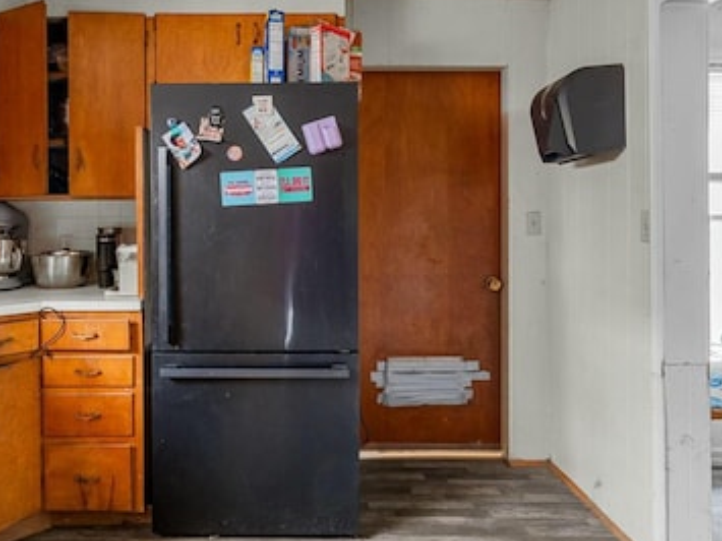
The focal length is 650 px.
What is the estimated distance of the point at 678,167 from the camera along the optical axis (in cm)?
226

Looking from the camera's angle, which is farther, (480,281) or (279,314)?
(480,281)

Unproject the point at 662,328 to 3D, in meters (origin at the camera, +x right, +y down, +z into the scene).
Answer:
(1.00, 0.18, 2.33)

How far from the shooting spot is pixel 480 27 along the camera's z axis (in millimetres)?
3214

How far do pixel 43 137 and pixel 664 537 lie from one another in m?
2.78

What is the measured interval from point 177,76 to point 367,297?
1.46 meters

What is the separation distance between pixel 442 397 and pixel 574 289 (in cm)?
89

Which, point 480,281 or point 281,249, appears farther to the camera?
point 480,281

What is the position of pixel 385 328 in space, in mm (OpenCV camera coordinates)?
(114, 289, 3449)

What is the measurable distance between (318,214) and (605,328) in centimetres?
125

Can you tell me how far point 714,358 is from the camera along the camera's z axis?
2.72 metres

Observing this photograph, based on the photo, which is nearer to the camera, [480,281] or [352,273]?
[352,273]

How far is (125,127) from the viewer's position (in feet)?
8.85

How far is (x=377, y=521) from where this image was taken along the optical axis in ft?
8.96

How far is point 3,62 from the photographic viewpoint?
2632 millimetres

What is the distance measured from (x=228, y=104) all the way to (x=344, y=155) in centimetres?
47

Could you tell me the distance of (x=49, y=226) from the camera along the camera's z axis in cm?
296

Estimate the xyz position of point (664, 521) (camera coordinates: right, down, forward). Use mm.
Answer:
(1004, 830, 2400)

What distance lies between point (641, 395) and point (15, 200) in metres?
2.71

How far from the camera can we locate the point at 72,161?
8.78 feet

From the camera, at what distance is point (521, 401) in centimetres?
342
